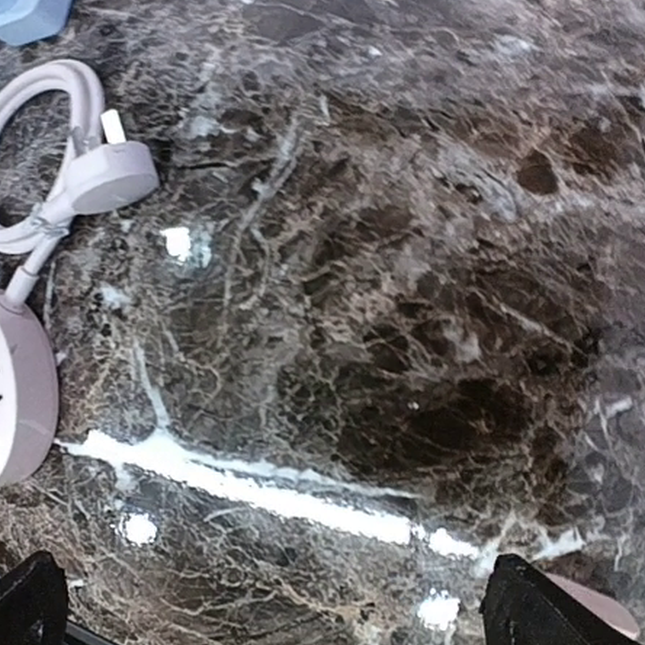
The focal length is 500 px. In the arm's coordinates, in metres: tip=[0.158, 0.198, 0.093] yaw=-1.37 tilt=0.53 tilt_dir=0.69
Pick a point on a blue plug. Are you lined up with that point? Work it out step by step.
Blue plug: at (22, 15)
Where the gripper would land: (340, 480)
Error right in the picture ≈ -0.150 m
Error up in the picture ≈ 0.217 m
Picture right, in the arm's axes = (cos(yaw), sin(yaw)) = (cos(-1.37), sin(-1.37)) = (0.199, -0.980)
Picture up, in the arm's axes = (-sin(yaw), cos(yaw)) = (0.980, 0.199)
Move = error right × picture right + error up × picture up = -0.150 × (0.199, -0.980) + 0.217 × (0.980, 0.199) = (0.183, 0.190) m
Target = tip + move = (0.158, 0.198) + (0.183, 0.190) = (0.341, 0.388) m
Length of the move = √(0.183² + 0.190²) = 0.264 m
Lined up (within 0.02 m)? 0.264 ≥ 0.02, so no
